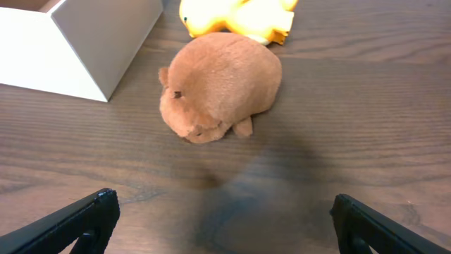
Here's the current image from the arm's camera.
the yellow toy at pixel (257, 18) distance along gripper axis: 0.213 m
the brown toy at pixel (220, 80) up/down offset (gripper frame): 0.031 m up
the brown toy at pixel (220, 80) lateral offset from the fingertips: 0.003 m to the left
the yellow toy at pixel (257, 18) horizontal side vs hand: Right
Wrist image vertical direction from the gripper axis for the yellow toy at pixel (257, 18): Up
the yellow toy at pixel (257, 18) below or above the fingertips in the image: Above
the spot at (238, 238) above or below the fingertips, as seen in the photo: Below
